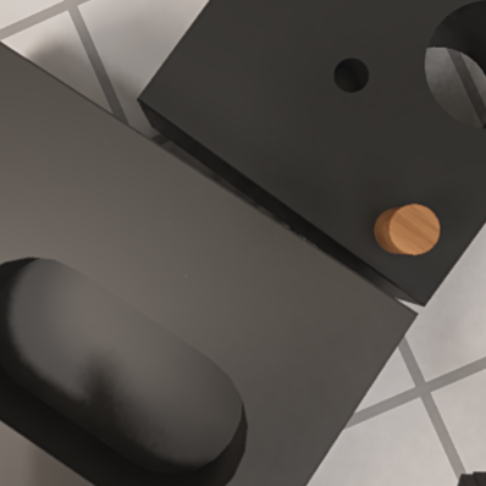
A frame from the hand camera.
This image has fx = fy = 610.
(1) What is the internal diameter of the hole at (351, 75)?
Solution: 1 cm
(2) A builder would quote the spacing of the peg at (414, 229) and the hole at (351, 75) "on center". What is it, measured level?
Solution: 4 cm
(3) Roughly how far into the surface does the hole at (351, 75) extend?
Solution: 1 cm
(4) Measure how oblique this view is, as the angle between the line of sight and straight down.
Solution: 3 degrees
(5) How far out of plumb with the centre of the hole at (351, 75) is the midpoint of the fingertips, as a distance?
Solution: 10 cm
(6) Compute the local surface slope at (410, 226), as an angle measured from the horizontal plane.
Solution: 0 degrees
